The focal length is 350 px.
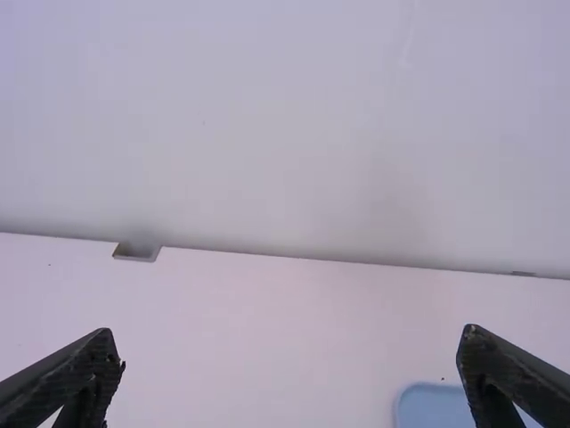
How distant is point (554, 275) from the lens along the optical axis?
537 millimetres

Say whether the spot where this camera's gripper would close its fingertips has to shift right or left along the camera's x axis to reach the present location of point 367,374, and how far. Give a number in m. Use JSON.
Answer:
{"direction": "right", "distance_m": 0.092}

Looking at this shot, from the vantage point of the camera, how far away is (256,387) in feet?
1.242

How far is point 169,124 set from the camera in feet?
1.389

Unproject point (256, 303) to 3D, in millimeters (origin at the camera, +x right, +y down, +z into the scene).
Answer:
(-39, 112, 459)

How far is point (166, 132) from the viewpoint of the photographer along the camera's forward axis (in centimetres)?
43.1

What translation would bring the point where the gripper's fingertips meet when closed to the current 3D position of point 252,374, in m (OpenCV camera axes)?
(-0.038, 0.140, 0.293)

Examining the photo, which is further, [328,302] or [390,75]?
[328,302]

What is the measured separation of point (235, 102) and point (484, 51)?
0.875 ft

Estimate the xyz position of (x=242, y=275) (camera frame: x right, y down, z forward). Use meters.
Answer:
(-0.061, 0.081, 0.492)

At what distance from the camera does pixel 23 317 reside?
0.426m

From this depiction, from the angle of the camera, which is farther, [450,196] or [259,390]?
[450,196]

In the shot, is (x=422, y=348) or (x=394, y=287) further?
(x=394, y=287)

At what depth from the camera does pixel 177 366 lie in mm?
391

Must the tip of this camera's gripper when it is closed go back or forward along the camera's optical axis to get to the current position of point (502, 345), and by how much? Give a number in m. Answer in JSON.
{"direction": "back", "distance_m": 0.017}

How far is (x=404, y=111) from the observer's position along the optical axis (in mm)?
394

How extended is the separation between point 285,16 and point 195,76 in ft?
0.380

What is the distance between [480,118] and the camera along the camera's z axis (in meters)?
0.392

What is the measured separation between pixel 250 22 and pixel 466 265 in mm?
454

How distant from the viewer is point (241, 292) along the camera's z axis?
0.471m

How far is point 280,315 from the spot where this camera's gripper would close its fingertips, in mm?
364

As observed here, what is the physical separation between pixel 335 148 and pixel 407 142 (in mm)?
86

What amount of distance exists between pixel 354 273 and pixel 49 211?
47.0cm

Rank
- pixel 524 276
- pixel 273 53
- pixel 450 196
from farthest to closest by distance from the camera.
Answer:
pixel 524 276
pixel 450 196
pixel 273 53

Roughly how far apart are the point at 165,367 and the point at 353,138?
13.44 inches

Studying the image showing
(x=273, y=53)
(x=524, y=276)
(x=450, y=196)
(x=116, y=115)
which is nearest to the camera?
(x=273, y=53)

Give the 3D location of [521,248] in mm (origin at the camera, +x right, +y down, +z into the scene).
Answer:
(345, 44, 508)
